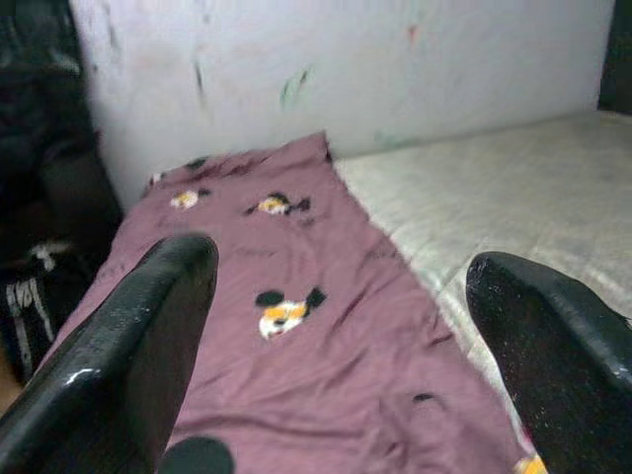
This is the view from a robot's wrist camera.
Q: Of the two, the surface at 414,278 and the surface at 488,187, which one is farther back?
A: That would be the surface at 488,187.
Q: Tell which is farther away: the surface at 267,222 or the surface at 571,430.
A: The surface at 267,222 is farther.
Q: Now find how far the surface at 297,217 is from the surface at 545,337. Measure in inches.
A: My estimate is 38.0 inches.
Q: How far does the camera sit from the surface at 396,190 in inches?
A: Looks like 45.1 inches.
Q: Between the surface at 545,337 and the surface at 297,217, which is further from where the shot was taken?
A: It would be the surface at 297,217.
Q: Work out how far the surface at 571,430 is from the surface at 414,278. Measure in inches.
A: Looks like 26.4 inches.
